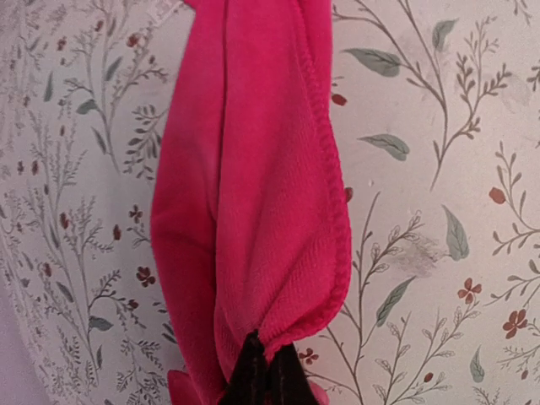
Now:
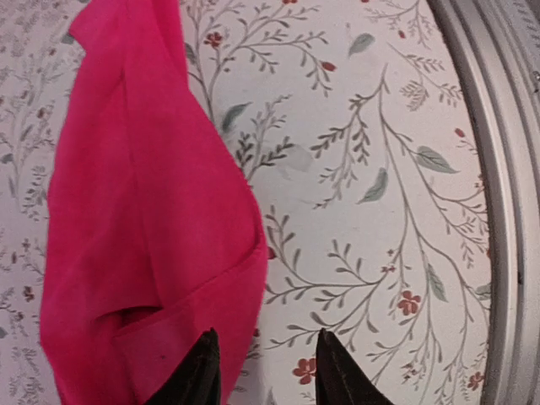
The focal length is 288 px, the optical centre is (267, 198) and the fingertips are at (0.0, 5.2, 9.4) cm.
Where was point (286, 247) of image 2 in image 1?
[514, 190]
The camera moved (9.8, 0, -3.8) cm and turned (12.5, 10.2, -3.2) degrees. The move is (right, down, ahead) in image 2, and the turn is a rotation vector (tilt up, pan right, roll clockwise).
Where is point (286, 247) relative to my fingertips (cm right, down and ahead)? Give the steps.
In image 1: (514, 190)
Lens distortion: too large to triangulate
Depth by eye ≈ 17.2 cm
Right of the camera = (x - centre x) * depth / focal length = (286 - 267) * 17.2 / 288 = 1.1 cm
Down from the camera = (y - centre y) * depth / focal length = (247 - 198) * 17.2 / 288 = 2.9 cm
Offset = (right, down, depth) - fingertips = (1.1, 2.9, 17.2) - (0.0, 5.2, 9.4) = (1.1, -2.3, 7.8) cm
Between the fingers? no
